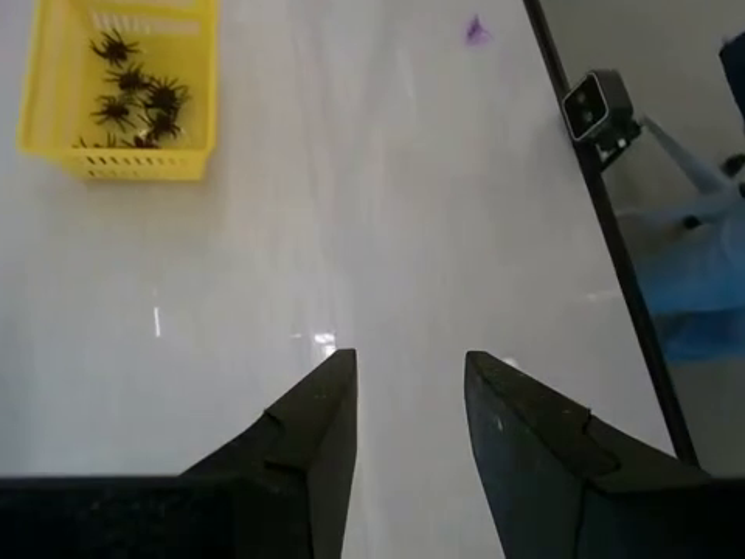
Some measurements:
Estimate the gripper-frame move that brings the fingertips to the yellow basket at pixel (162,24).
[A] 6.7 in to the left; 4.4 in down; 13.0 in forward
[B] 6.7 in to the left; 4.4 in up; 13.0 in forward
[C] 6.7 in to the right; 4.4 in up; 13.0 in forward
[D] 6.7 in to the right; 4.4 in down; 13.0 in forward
B

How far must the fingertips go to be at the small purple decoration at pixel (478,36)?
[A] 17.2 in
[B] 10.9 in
A

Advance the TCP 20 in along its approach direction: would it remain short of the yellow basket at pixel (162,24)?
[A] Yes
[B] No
B

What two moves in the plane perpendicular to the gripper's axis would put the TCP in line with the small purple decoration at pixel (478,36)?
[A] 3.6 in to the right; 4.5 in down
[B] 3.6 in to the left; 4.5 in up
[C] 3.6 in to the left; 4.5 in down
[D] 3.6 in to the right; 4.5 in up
D

